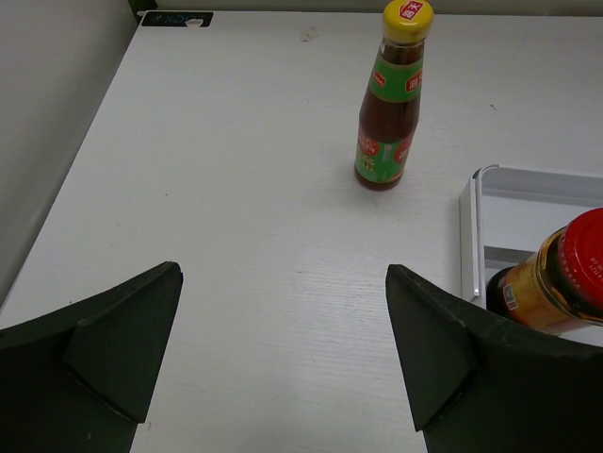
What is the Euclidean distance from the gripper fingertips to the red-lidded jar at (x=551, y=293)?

about 19.0 centimetres

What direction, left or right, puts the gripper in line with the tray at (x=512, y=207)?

right

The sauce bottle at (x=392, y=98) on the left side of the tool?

no

